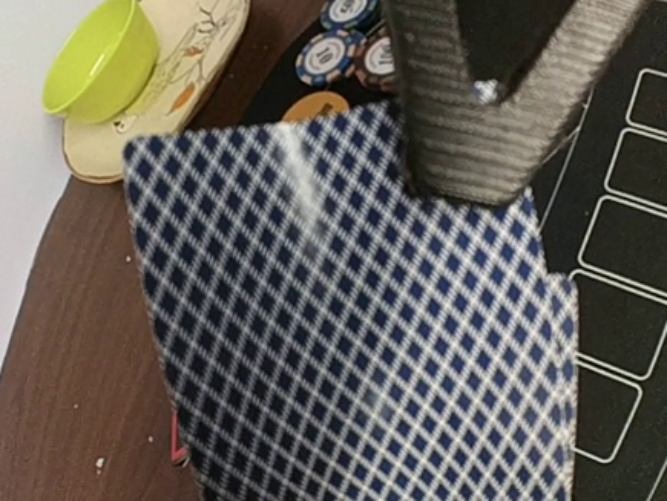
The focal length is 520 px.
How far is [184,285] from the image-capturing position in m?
0.06

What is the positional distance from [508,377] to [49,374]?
38.2 cm

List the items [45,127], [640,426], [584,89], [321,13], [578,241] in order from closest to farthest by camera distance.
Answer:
[584,89] < [640,426] < [578,241] < [321,13] < [45,127]

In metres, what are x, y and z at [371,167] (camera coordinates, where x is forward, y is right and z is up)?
(0.070, 0.005, 0.011)

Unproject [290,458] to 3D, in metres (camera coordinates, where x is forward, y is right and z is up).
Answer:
(0.065, -0.006, -0.027)

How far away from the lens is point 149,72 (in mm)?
371

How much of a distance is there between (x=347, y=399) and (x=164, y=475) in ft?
0.83

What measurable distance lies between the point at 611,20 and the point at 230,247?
60mm

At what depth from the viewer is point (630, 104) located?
0.20 m

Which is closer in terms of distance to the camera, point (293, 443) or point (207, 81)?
point (293, 443)

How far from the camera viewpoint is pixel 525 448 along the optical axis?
6.5cm

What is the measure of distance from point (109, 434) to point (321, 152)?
304 mm

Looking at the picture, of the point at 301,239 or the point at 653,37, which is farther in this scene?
the point at 653,37

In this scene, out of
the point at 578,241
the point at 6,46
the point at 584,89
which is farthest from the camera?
the point at 6,46

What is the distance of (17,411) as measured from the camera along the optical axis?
14.29 inches

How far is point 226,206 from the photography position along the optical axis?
0.07 meters

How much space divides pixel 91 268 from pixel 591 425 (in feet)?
1.11

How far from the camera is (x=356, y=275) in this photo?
0.07 metres

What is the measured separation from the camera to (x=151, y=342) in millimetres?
304

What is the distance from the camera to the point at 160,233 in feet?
0.21

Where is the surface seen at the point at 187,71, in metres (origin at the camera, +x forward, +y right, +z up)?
(0.359, -0.111, 0.132)

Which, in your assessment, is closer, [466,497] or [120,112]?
[466,497]

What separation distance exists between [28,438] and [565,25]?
1.433 ft
